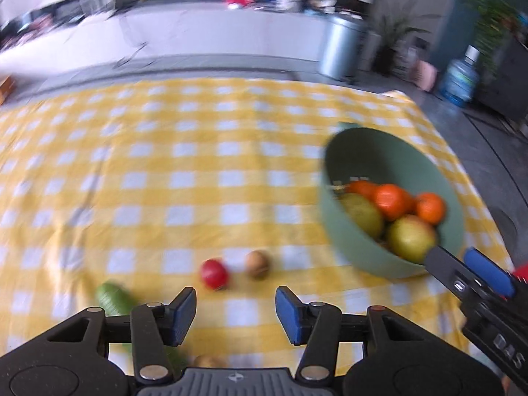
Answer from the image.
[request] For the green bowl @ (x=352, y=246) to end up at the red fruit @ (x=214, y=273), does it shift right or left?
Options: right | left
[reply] left
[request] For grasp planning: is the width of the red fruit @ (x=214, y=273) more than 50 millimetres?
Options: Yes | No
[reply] No
